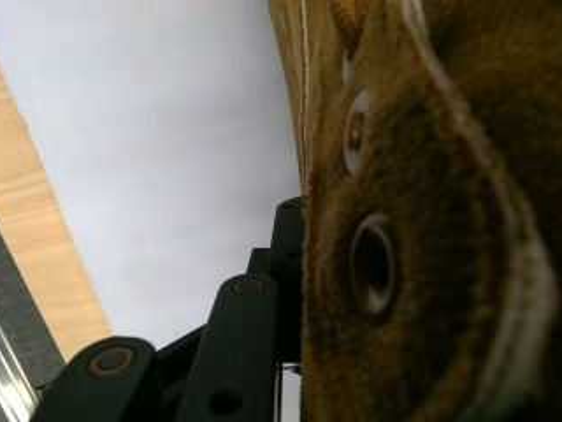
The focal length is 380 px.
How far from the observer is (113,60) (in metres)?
0.164

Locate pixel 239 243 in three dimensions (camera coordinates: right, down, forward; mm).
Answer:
(-20, 16, 187)

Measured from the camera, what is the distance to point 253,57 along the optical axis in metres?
0.161

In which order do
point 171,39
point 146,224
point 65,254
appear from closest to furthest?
point 171,39 → point 146,224 → point 65,254

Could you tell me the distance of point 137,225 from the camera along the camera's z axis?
0.188 metres

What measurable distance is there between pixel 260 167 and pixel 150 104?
0.055 m

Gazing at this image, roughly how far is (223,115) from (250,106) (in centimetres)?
1.2

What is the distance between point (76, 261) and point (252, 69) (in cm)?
13.8

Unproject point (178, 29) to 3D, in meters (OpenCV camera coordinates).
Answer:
(-0.042, -0.074, 0.159)

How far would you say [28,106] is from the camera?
0.564 feet

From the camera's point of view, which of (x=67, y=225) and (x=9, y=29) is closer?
(x=9, y=29)

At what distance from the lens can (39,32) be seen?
0.530ft

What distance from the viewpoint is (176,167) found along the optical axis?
6.99 inches

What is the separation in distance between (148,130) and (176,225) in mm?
45

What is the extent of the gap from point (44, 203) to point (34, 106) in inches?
2.07

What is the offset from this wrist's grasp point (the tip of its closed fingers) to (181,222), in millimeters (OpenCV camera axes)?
(-64, 3, 75)

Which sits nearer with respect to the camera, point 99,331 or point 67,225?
point 67,225

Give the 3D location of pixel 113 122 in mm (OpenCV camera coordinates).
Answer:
(-73, -39, 172)

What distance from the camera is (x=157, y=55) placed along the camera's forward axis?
162 mm

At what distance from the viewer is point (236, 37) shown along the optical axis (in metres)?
0.158

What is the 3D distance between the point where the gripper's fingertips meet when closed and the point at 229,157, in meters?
0.080

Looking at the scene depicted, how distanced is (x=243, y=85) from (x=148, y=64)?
0.132ft

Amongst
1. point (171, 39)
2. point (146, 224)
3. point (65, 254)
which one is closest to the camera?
point (171, 39)

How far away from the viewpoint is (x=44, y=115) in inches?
6.80

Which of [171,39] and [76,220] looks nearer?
[171,39]

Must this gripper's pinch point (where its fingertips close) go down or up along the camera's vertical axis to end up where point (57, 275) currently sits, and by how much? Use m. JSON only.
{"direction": "down", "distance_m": 0.033}
